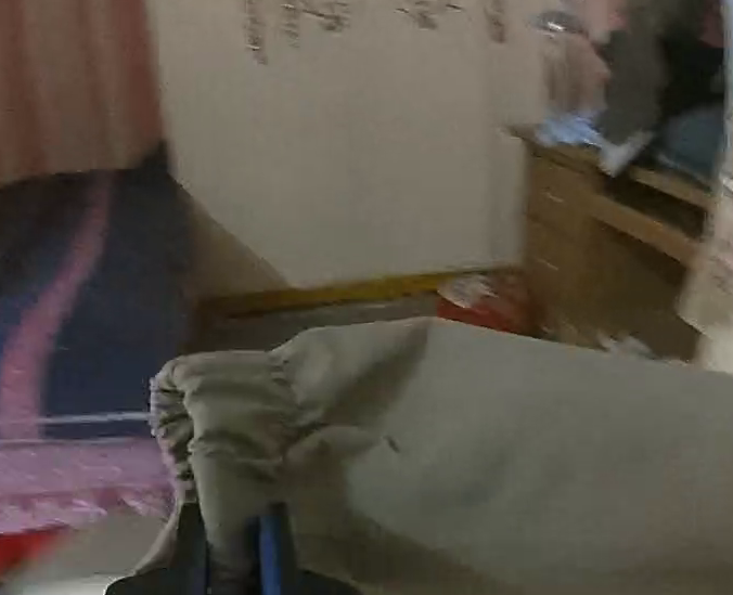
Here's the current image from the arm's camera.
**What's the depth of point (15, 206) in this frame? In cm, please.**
218.6

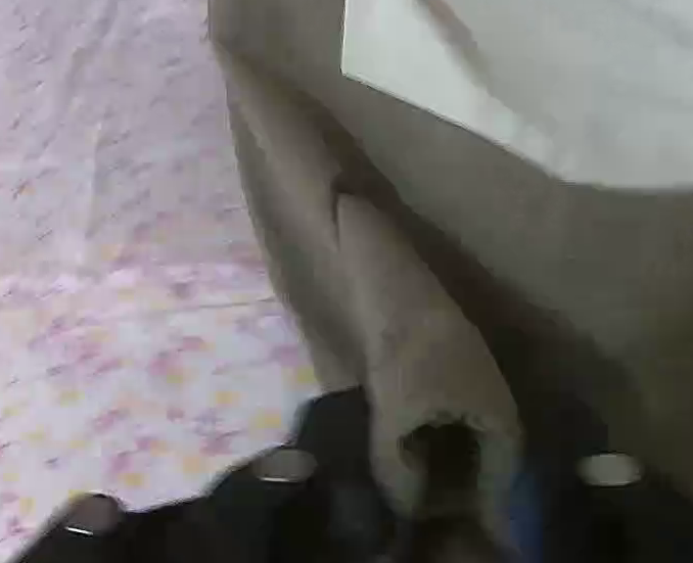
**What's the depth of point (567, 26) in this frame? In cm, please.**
18.5

